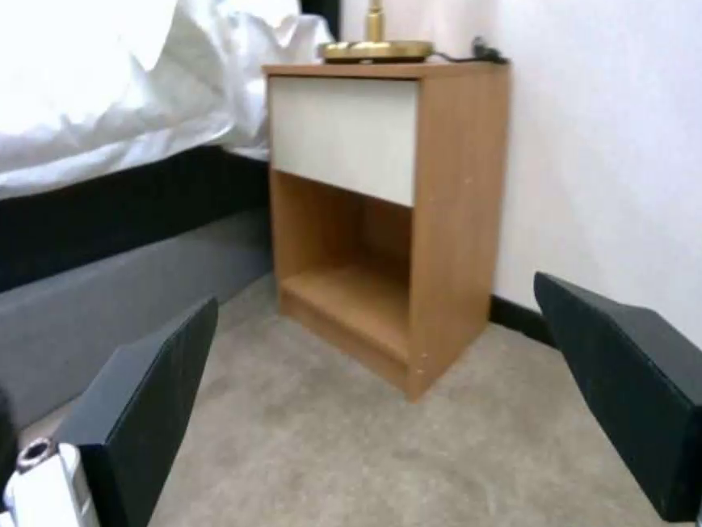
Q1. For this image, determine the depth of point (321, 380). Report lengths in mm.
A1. around 768 millimeters

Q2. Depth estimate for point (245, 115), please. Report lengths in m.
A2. around 0.777 meters

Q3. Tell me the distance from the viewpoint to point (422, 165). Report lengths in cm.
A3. around 61.3 centimeters

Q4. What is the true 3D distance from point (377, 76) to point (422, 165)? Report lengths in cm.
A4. around 12.7 centimeters

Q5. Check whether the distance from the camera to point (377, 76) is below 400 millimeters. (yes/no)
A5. no

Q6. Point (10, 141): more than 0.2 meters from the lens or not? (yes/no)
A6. yes

